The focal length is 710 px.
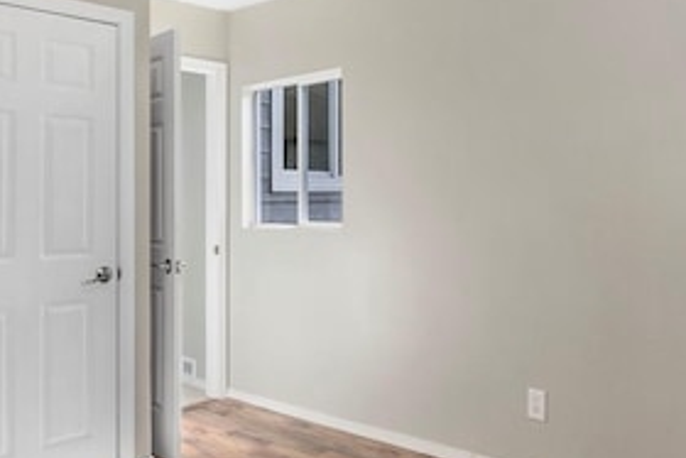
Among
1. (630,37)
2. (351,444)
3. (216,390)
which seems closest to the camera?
(630,37)

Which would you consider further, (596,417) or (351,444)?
(351,444)

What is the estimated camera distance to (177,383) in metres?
3.40

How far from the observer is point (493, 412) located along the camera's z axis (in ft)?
10.8

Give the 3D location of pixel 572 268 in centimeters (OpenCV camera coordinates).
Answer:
(98, 17, 300)

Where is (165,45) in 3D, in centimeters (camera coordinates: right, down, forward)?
(-85, -88, 341)

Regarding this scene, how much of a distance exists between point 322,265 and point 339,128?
0.82m

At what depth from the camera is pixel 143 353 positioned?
3.32 meters

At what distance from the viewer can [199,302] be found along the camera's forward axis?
15.6 feet

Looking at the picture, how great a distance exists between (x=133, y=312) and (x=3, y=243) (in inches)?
25.5

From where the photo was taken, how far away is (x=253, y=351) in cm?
445

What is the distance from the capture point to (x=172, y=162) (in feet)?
10.9

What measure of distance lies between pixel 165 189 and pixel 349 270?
1.11m

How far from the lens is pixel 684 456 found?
8.80 ft

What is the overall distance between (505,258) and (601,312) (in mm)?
496

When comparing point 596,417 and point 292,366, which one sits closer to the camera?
point 596,417

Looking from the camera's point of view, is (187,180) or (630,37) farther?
(187,180)

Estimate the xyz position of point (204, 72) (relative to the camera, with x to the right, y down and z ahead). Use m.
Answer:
(-0.87, -0.99, 4.47)

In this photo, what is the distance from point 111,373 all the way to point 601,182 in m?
2.29

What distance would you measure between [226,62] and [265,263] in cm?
130

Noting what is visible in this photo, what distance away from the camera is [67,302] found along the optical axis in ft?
9.96

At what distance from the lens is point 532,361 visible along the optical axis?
3.14m

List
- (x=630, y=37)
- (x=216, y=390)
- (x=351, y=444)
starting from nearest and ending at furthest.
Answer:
(x=630, y=37)
(x=351, y=444)
(x=216, y=390)
